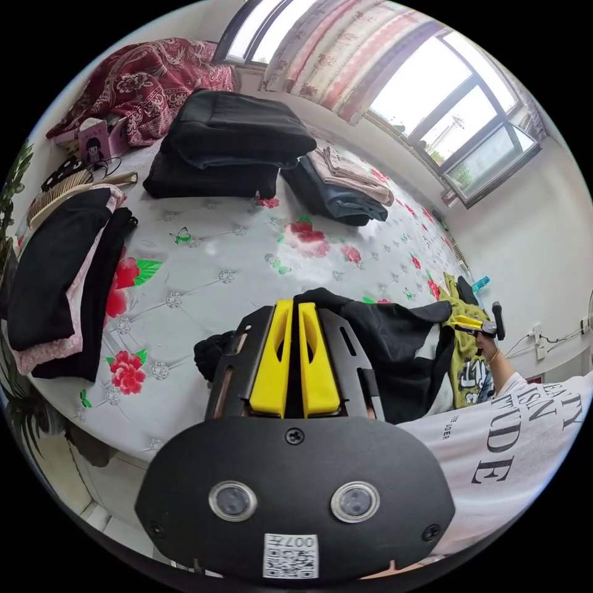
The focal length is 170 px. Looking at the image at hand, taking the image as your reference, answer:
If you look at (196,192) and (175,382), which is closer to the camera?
(175,382)

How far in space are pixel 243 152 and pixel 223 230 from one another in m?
0.21

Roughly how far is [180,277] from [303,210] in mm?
421

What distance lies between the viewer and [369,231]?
64.4 cm

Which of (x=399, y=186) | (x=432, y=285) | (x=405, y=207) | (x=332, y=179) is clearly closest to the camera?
(x=332, y=179)

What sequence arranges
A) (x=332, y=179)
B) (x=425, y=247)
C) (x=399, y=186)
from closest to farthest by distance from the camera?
(x=332, y=179), (x=425, y=247), (x=399, y=186)

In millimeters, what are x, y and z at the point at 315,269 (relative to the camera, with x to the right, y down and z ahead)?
(45, -83, 452)

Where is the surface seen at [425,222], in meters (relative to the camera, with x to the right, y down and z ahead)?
(1.105, -0.677, 1.180)

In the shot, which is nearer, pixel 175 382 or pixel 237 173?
pixel 175 382

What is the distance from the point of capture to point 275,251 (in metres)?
0.42

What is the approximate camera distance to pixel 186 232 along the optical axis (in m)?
0.34

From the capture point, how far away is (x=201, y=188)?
1.216 feet

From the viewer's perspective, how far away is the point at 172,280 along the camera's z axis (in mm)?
294

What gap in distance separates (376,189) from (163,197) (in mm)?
658

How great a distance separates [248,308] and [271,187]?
13.52 inches

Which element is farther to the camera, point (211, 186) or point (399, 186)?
point (399, 186)

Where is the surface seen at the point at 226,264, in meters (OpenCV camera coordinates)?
(-0.159, -0.078, 0.355)

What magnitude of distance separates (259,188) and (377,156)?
1.54 meters

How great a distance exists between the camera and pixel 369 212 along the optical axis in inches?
21.00

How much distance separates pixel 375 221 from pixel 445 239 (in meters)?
1.32

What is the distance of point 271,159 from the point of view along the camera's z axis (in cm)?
38.7

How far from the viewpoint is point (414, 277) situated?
0.67 metres

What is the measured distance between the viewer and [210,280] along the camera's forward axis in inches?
12.91
